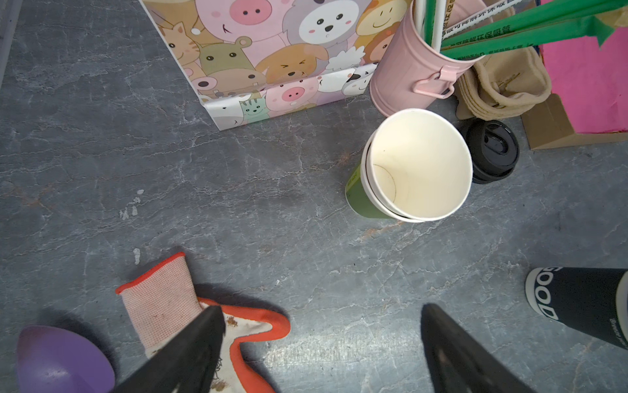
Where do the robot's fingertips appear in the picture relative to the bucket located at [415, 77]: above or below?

The robot's fingertips appear below the bucket located at [415, 77] in the picture.

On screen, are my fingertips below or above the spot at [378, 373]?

In the shot, the fingertips are above the spot at [378, 373].

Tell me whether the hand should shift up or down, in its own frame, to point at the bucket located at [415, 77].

It's up in the gripper's frame.

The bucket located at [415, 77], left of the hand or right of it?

I'd say right.

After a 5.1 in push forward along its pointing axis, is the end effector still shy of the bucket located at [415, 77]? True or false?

True.

